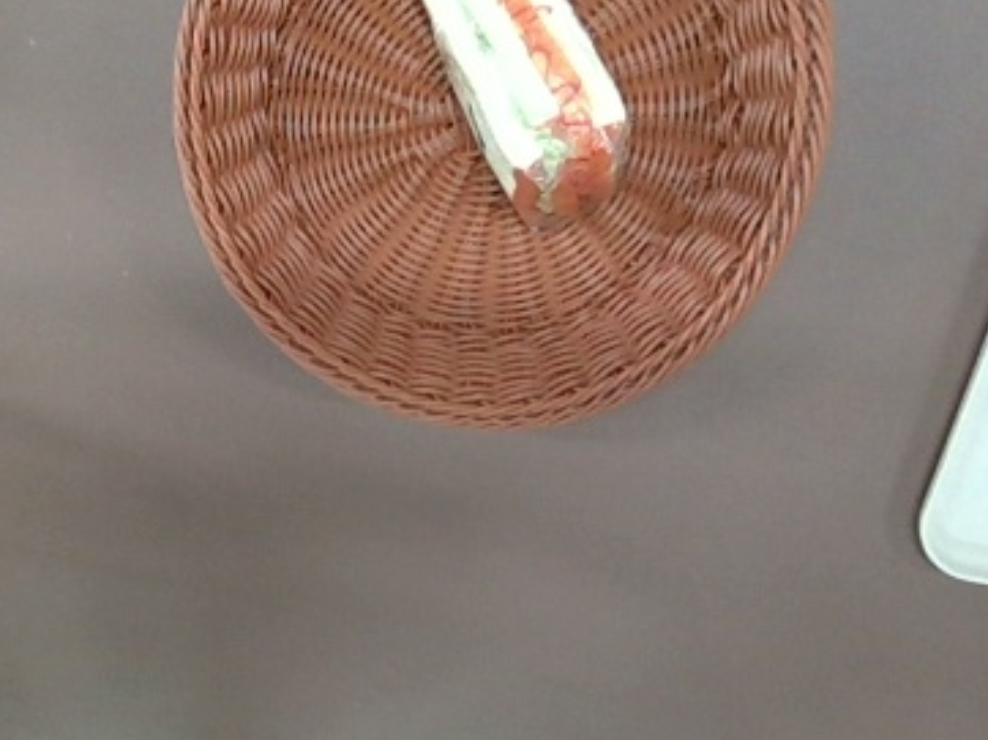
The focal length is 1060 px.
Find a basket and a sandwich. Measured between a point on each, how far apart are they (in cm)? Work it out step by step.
Basket: at (304, 236), depth ≈ 54.4 cm
Sandwich: at (517, 50), depth ≈ 42.0 cm
Difference across the image ≈ 10.3 cm
Depth difference = 54.4 − 42.0 = 12.4 cm
Straight-line distance = √(difference across the image² + depth difference²) = √(10.3² + 12.4²) = 16.1 cm
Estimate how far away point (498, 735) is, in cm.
65.1
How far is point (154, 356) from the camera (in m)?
0.60
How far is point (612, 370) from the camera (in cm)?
51.4
